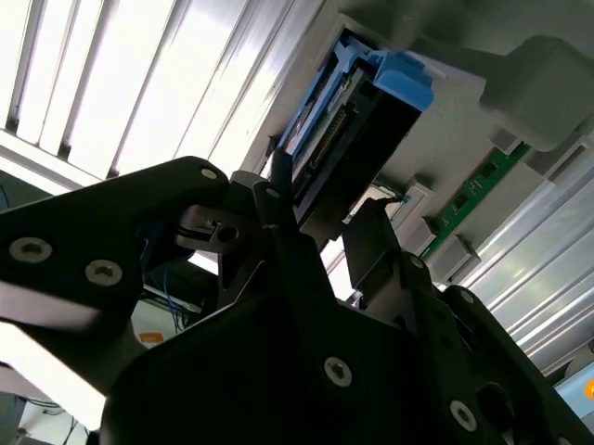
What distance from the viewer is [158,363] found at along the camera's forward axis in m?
0.061

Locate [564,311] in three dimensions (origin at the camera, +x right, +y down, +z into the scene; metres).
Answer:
(0.258, 0.088, 0.349)

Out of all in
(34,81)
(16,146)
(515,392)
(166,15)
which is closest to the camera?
(515,392)

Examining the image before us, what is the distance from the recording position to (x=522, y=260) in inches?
12.60

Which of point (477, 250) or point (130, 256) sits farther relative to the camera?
point (477, 250)

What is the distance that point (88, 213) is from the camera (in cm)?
7.7

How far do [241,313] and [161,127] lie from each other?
0.230 meters

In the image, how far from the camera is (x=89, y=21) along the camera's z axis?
0.236 meters

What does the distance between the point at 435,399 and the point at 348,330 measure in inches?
0.82

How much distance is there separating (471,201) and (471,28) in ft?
0.378

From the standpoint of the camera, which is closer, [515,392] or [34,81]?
[515,392]

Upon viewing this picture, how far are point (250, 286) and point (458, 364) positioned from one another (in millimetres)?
53

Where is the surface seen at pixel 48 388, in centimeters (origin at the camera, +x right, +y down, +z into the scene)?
(-4.5, 3.1, 6.6)

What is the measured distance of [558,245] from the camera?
0.310m

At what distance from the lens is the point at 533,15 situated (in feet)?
0.729

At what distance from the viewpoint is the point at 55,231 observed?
0.070 metres

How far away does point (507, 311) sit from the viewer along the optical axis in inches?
13.79

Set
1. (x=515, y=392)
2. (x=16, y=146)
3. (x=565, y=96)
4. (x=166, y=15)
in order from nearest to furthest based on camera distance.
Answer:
(x=515, y=392)
(x=565, y=96)
(x=166, y=15)
(x=16, y=146)

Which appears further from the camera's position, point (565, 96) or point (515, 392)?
point (565, 96)

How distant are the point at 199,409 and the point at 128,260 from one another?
31 mm

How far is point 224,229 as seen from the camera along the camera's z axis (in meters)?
0.109

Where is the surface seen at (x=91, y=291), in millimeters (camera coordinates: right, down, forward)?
(-35, 12, 63)

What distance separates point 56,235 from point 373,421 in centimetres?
6.8
